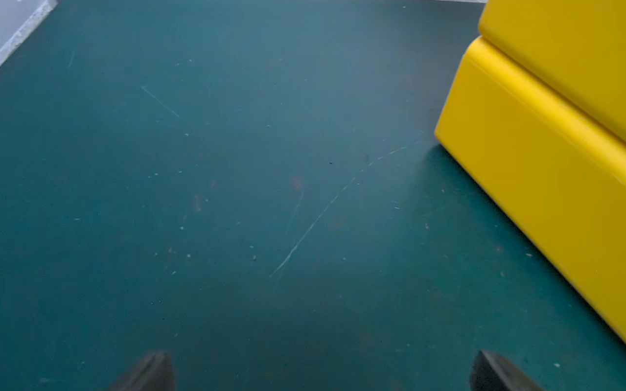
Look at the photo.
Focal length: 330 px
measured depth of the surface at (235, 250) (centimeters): 18.0
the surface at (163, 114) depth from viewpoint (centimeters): 24.0
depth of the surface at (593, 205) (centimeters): 14.4
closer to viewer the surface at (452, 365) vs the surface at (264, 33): surface at (452, 365)
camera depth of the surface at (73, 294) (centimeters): 16.6
